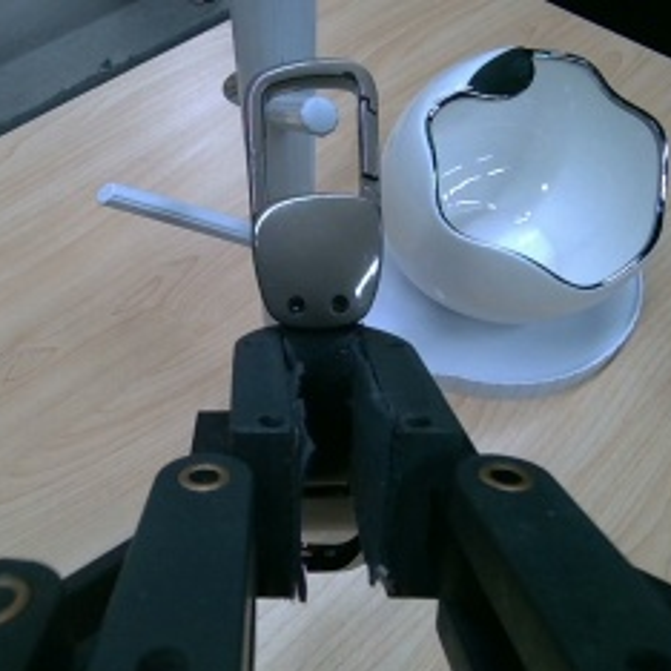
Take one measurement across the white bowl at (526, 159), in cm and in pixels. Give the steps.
True span ≈ 12.4 cm
Edge pixels: (524, 50), (524, 322)
Apparent span = 322 − 50 = 272 px
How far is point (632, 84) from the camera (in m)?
0.45
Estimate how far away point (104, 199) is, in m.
0.18
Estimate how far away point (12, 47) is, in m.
1.63
